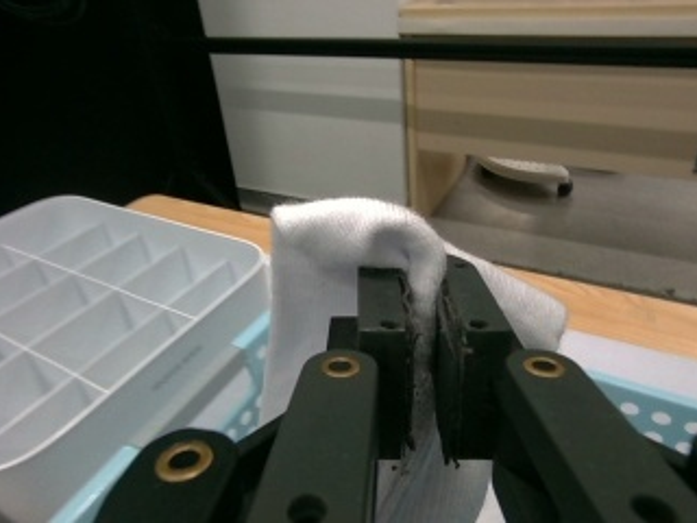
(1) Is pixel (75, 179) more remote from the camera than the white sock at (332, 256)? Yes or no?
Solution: yes
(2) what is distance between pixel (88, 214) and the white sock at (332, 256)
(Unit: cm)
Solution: 51.4 cm
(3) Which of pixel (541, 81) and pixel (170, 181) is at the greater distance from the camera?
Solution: pixel (170, 181)
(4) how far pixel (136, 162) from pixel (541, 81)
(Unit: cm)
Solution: 123.8 cm
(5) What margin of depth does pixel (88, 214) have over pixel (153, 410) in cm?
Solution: 20.6 cm
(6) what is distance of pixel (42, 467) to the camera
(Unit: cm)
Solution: 26.1 cm
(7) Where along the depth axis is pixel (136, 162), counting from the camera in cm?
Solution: 152.8 cm
